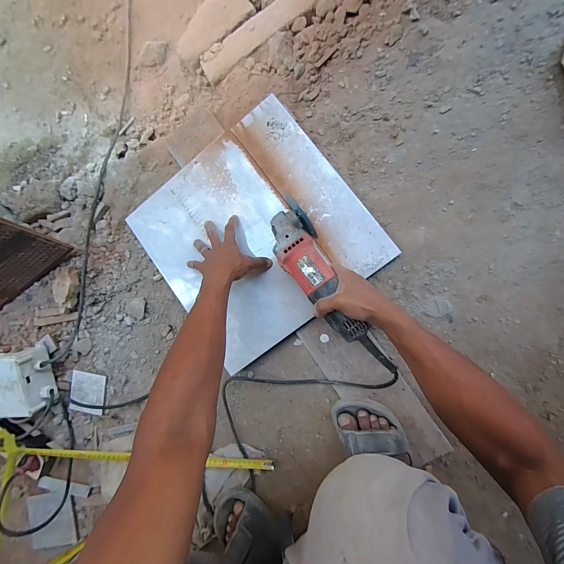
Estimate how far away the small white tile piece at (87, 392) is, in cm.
62.2
